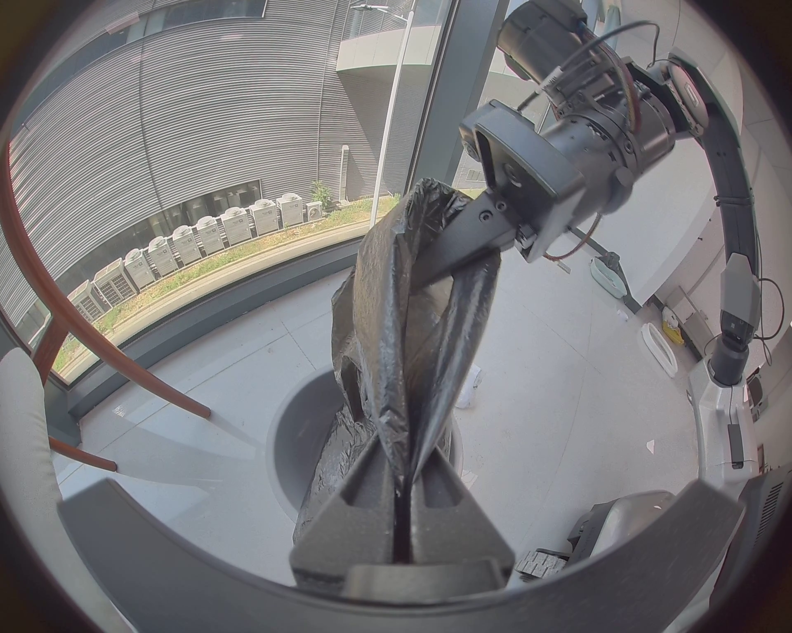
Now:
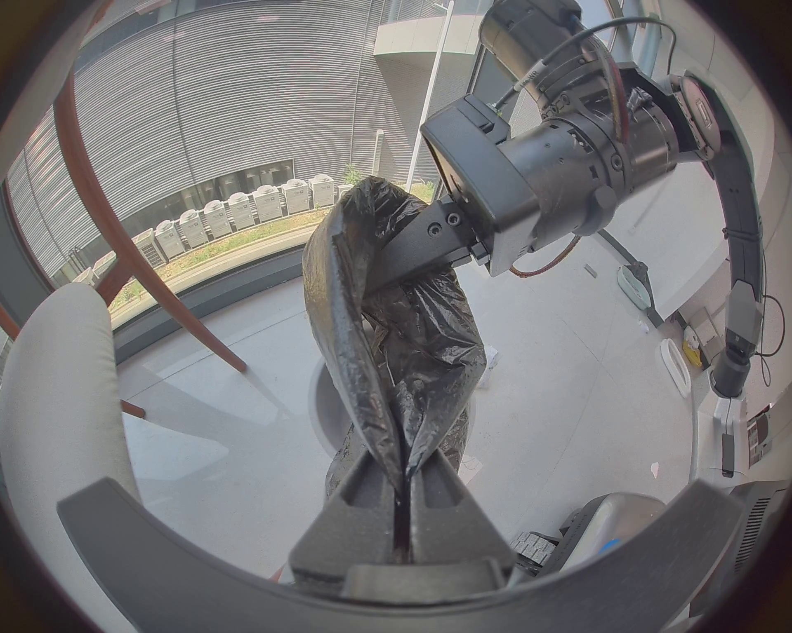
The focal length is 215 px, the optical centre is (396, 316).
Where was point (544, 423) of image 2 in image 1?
[539, 436]
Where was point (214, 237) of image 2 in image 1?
[184, 264]
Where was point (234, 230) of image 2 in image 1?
[204, 255]
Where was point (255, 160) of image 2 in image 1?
[222, 182]
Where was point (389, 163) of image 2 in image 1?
[356, 177]
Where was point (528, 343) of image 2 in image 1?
[516, 354]
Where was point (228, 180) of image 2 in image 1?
[196, 204]
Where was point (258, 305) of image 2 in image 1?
[230, 335]
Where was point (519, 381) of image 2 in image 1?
[510, 396]
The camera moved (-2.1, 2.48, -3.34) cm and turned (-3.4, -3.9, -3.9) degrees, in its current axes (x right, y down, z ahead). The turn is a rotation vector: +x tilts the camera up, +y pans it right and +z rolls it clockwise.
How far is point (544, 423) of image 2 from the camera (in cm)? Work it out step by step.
Match in image 1: (539, 436)
Lens distortion: too large to triangulate
Estimated depth ≈ 51.9 cm
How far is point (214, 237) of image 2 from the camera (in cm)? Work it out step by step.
Match in image 1: (184, 264)
Lens distortion: too large to triangulate
Estimated depth ≈ 47.0 cm
